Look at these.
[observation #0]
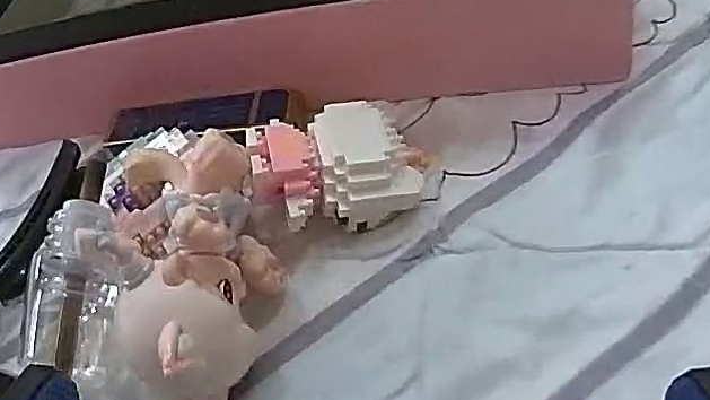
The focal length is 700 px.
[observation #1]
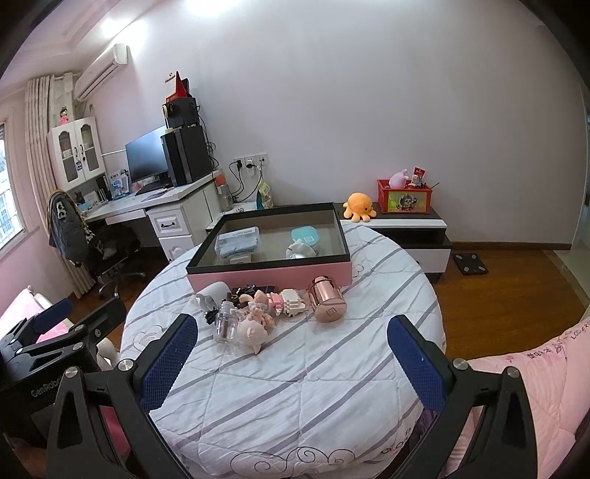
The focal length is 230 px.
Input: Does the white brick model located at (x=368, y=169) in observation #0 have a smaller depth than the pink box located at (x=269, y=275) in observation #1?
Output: Yes.
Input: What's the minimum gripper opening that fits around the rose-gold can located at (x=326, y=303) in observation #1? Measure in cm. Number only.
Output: 4.1
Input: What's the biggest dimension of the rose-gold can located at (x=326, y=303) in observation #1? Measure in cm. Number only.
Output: 6.8
